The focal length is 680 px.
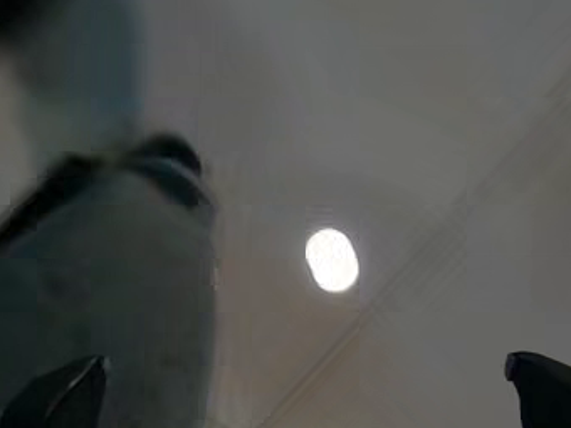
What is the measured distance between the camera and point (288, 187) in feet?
2.03

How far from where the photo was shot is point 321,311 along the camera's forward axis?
64.0 cm

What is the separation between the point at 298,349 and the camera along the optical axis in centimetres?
64.4

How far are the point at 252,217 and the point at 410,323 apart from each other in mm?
183

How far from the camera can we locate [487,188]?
25.09 inches

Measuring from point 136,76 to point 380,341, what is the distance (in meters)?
0.33

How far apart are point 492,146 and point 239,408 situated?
340 millimetres

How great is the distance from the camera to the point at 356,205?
63.0 cm

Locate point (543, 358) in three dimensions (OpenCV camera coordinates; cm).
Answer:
(4.2, 2.3, 11.0)

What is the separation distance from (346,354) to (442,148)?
0.21m

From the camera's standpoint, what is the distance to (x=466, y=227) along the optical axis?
64.1cm

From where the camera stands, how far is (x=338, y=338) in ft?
2.12

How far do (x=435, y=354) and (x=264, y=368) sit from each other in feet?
0.55

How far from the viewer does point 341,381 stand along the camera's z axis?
65.3cm

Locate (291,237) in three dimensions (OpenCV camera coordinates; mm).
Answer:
(5, 22, 625)

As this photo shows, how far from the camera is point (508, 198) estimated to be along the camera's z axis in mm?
639

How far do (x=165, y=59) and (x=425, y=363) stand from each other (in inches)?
14.56

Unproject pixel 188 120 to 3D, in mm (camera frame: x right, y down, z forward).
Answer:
(-83, -80, 591)
